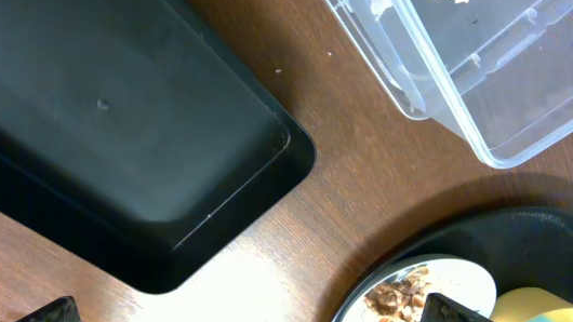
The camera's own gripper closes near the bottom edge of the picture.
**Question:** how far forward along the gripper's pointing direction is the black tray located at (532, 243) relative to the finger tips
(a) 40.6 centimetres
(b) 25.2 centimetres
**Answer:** b

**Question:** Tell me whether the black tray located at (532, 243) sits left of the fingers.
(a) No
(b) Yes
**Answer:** a

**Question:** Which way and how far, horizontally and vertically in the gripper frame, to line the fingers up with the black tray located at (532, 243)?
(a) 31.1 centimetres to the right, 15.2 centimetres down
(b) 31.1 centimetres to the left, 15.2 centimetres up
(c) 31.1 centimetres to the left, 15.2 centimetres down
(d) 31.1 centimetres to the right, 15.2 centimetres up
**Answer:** a

